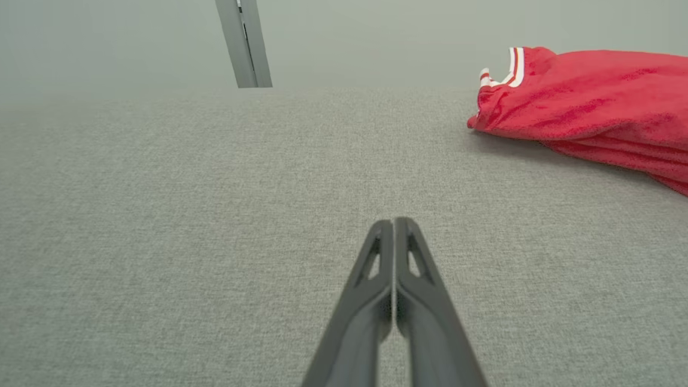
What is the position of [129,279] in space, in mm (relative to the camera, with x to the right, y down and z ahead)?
(-122, 49, 223)

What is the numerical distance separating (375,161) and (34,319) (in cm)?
23.2

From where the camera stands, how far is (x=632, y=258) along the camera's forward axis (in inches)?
8.23

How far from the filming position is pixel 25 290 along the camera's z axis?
222mm

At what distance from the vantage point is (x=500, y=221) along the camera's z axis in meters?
0.240

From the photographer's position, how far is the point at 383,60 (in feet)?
2.553

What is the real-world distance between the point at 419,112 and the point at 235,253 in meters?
0.235

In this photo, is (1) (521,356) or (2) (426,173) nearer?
(1) (521,356)

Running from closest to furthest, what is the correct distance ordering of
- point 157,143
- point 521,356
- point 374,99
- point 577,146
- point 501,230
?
point 521,356 → point 501,230 → point 577,146 → point 157,143 → point 374,99

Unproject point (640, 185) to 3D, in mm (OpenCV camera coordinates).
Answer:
(226, -6, 263)

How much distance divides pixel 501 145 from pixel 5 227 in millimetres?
375

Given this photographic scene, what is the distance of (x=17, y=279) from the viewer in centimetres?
23.0

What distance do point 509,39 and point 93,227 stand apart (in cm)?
77.2

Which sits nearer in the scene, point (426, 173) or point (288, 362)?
point (288, 362)

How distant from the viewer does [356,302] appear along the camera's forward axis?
0.075m

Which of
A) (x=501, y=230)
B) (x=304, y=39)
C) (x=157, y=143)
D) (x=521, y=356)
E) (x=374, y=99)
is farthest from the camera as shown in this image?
(x=304, y=39)

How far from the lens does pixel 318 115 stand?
379 millimetres

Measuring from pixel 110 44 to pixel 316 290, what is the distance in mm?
815

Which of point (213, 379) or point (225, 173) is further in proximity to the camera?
point (225, 173)

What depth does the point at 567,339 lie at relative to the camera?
17.5 cm

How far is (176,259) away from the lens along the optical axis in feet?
0.761

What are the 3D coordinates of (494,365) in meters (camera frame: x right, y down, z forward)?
(0.072, 0.082, 0.170)

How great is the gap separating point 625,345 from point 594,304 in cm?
2.5
